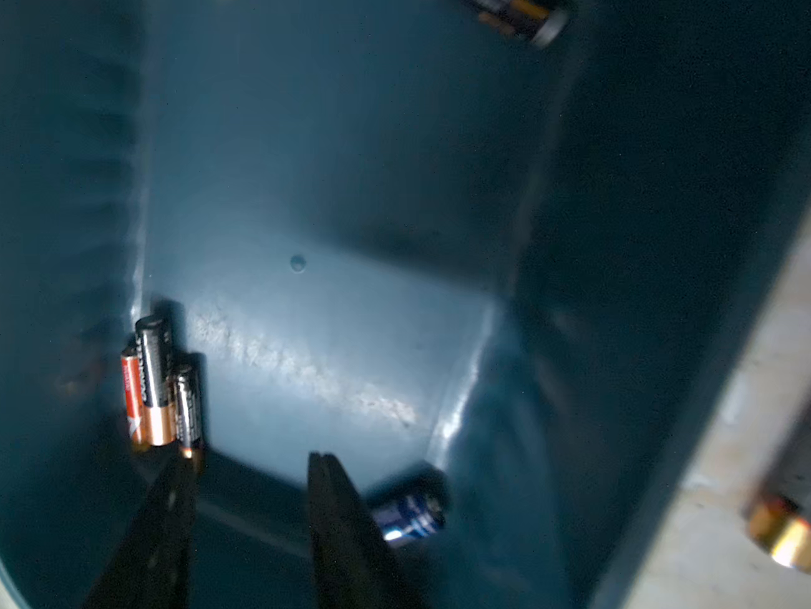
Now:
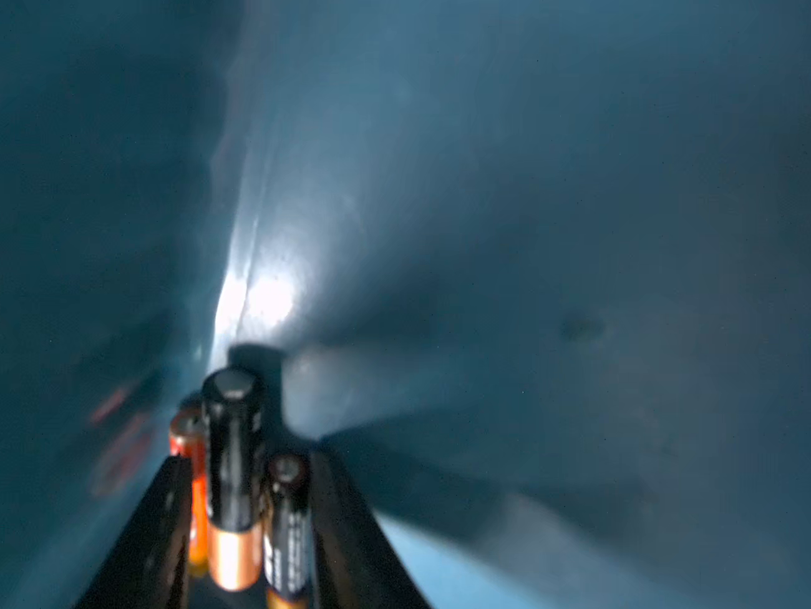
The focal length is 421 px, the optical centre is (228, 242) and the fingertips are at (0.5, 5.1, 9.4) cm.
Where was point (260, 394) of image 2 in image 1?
[167, 324]
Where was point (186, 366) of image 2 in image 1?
[124, 317]
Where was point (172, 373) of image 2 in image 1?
[117, 321]
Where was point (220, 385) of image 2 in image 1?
[144, 321]
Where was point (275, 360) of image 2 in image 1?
[170, 306]
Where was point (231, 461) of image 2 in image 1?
[154, 360]
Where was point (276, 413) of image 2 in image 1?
[177, 337]
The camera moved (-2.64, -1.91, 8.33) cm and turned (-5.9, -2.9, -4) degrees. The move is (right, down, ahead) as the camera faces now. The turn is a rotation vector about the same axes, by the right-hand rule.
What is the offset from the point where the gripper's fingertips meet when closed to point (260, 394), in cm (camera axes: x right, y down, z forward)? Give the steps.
In image 1: (167, 324)
Lens distortion: small
With the camera's turn undone = (167, 324) rotated by (5.9, 2.9, 4) degrees = (185, 276)
Shift in y = 276 − 394 = -118 px
Pixels from centre = 276 − 242 = 34 px
Depth = (focal length × move down − pixels from centre × move ahead) ÷ shift = (421 × (-1.91) − 34 × 8.33) ÷ (-118) = (-804.11 − 283.22) ÷ (-118) = -1087.33 ÷ (-118) = 9.2 cm
Right of the camera ≈ 0.7 cm
Down from the camera ≈ 3.1 cm
From the fingertips = (right, down, depth) − fingertips = (0.7, 3.1, 9.2) − (0.5, 5.1, 9.4) = (0.2, -2.0, -0.2) cm
Between the fingers? no
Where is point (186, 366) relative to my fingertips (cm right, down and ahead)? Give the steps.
In image 1: (124, 317)
Lens distortion: small
With the camera's turn undone = (124, 317) rotated by (5.9, 2.9, 4) degrees = (144, 266)
Shift in y = 266 − 366 = -100 px
Pixels from centre = 266 − 242 = 24 px
Depth = (focal length × move down − pixels from centre × move ahead) ÷ shift = (421 × (-1.91) − 24 × 8.33) ÷ (-100) = (-804.11 − 199.92) ÷ (-100) = -1004.03 ÷ (-100) = 10.0 cm
Right of the camera ≈ -1.0 cm
Down from the camera ≈ 2.7 cm
From the fingertips = (right, down, depth) − fingertips = (-1.0, 2.7, 10.0) − (0.5, 5.1, 9.4) = (-1.5, -2.4, 0.6) cm
Between the fingers? no
